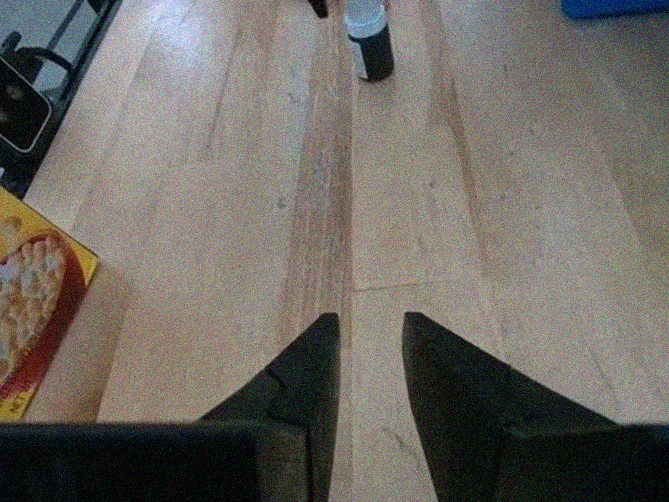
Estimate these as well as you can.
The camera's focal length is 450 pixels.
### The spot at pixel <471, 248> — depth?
157 millimeters

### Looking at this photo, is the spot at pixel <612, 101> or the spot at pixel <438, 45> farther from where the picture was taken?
The spot at pixel <438, 45>

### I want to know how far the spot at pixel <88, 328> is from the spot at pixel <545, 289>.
173 millimeters

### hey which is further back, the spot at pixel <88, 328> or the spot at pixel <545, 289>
The spot at pixel <88, 328>

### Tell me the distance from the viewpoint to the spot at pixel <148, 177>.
224 millimeters

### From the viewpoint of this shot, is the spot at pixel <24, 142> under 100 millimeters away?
Nope

